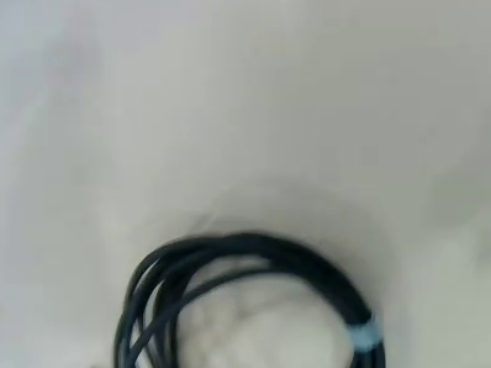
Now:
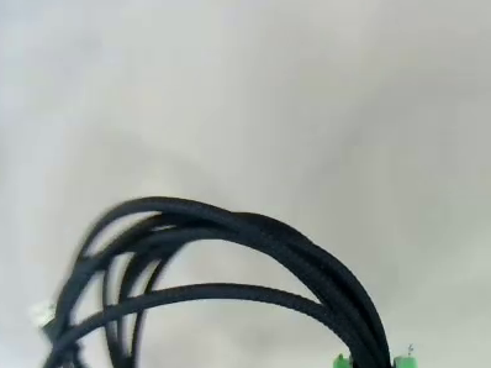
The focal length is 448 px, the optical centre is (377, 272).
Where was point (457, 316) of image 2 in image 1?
[477, 307]
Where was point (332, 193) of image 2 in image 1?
[319, 176]
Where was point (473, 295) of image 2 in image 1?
out of view
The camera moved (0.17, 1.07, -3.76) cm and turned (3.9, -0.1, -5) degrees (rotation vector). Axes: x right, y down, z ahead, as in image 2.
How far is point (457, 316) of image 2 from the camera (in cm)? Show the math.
In image 1: (477, 307)
Lens distortion: small
Without the rotation = (477, 307) rotated by (-3.9, 0.1, 5) degrees = (474, 347)
Disparity in y = 347 - 316 = 31 px
Pixels from centre = 347 - 272 = 75 px
Depth = (focal length * move down - pixels from centre * move ahead) / disparity = (448 * 1.07 - 75 * (-3.76)) / 31 = (479.36 - (-282)) / 31 = 761.36 / 31 = 24.6 cm
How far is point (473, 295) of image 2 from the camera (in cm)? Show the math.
In image 1: out of view, so can't triangulate
Estimated depth ≈ 24.7 cm
